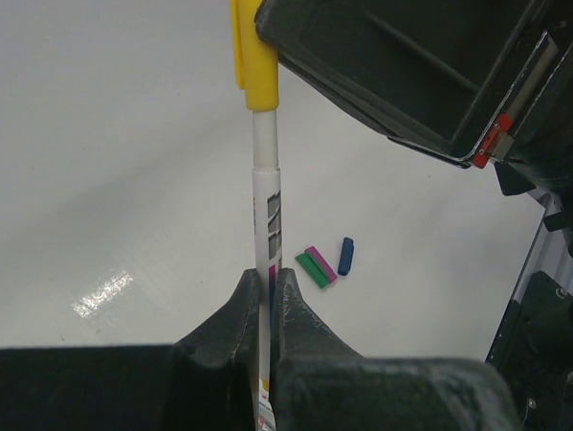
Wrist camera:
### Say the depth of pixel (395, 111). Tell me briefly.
127 mm or so.

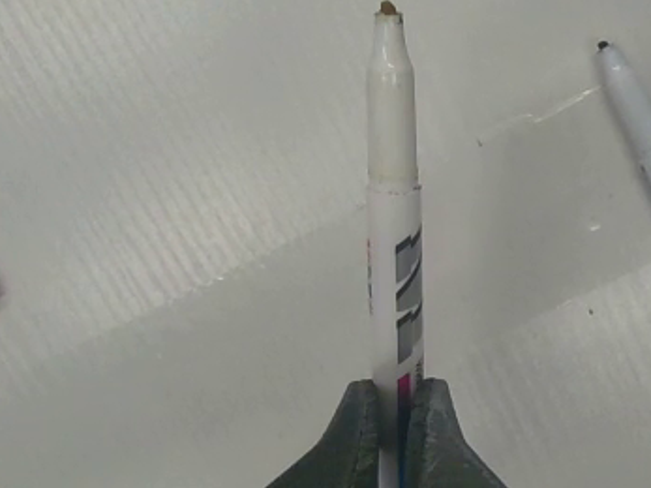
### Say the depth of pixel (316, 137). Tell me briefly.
191 mm or so.

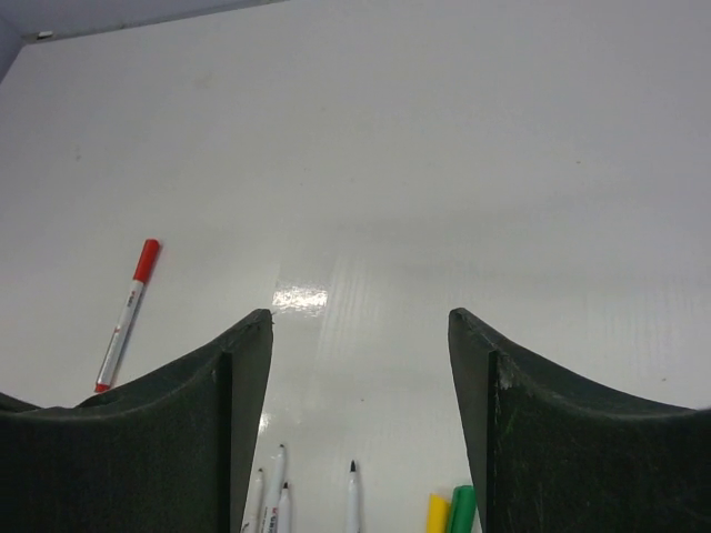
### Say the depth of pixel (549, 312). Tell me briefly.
290 mm or so.

